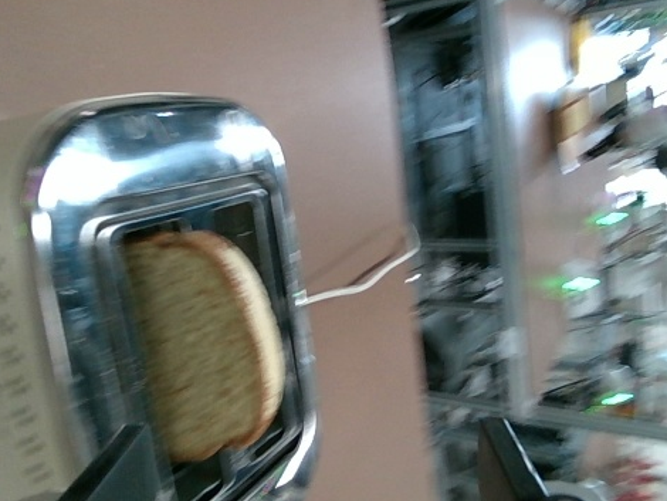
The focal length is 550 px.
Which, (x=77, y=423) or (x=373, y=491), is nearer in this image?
(x=77, y=423)

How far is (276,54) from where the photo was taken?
0.58 metres

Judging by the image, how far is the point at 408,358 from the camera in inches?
33.70

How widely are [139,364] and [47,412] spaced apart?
3.9cm

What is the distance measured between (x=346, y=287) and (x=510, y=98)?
0.91m

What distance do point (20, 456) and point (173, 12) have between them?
370 mm

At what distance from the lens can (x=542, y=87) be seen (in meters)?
1.68

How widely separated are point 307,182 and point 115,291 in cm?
42.0

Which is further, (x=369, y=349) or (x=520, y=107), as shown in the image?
(x=520, y=107)

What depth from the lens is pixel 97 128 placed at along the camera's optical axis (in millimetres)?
217

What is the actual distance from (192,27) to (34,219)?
0.34 metres

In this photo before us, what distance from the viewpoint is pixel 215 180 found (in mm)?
269

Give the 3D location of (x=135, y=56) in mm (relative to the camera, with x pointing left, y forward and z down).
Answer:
(157, 435, -155)

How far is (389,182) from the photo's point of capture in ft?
2.62

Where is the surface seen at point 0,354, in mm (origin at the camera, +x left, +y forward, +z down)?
(135, 229, 42)

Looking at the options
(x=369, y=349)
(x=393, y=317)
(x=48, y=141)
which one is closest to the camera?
(x=48, y=141)

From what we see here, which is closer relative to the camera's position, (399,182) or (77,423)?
(77,423)

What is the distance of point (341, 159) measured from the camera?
692 mm

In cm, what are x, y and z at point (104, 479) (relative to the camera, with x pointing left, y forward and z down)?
(5.0, 12.4, 5.0)

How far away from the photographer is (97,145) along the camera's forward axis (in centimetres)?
21.7

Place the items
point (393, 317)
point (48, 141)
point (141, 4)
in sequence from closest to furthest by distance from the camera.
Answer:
point (48, 141) < point (141, 4) < point (393, 317)

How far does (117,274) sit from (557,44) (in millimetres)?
1980

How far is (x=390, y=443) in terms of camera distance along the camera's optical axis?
0.81m
